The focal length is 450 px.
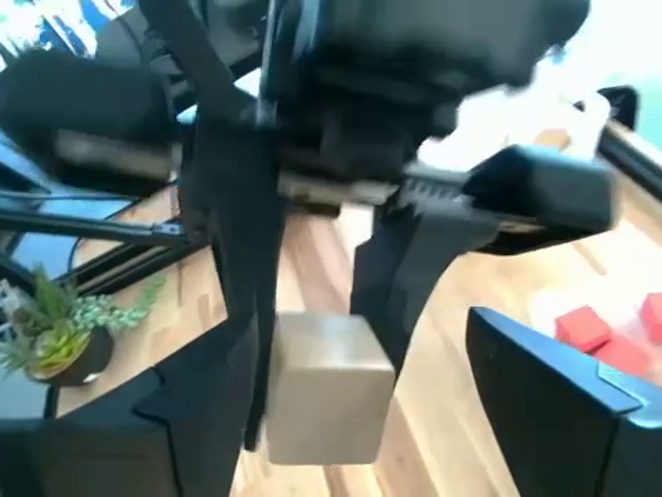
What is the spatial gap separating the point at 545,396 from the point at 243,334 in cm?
5.6

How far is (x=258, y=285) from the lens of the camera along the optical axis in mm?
136

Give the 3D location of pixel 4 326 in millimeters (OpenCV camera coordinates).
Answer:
(-516, 123, 694)

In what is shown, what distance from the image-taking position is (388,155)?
0.143 m

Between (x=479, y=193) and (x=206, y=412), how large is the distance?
0.118 metres

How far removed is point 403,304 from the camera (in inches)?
6.02

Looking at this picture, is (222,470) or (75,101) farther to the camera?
(75,101)

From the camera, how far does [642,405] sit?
62 millimetres

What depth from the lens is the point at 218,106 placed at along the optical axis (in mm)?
130

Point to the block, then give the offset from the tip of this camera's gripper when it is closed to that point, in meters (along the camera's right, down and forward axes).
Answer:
[323, 387], offset (-0.011, 0.019, 0.014)

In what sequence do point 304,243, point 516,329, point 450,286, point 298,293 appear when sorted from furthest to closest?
point 304,243 > point 298,293 > point 450,286 > point 516,329

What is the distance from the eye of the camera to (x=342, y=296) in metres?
0.517

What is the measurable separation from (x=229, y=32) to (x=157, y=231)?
49.0cm

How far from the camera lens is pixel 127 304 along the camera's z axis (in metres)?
0.633

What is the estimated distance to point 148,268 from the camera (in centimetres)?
65.0

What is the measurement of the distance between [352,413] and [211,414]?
0.063 m

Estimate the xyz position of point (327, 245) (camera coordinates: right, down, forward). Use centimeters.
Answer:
(-0.4, -0.4, 57.2)

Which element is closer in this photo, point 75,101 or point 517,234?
point 75,101
